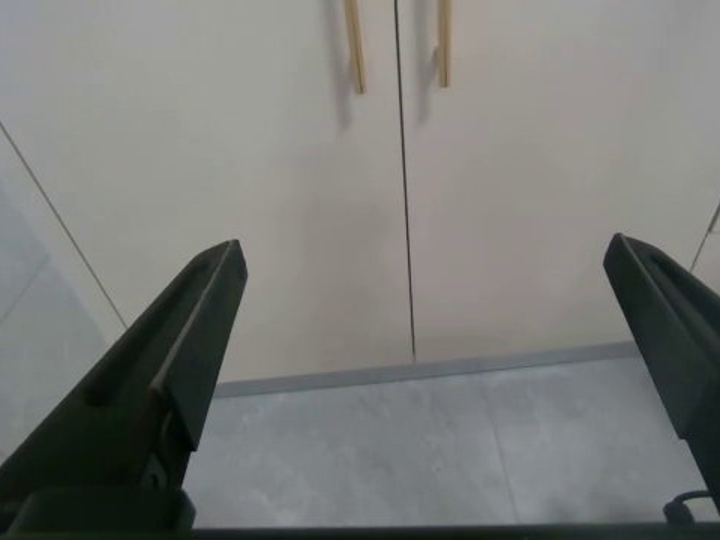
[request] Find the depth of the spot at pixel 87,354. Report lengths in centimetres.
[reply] 63.5 centimetres
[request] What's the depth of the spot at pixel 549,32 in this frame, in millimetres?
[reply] 448 millimetres
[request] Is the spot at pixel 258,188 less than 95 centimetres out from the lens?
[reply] yes
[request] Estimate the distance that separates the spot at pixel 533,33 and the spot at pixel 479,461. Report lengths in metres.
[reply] 0.594 metres
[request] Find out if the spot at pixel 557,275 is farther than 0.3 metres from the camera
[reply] yes
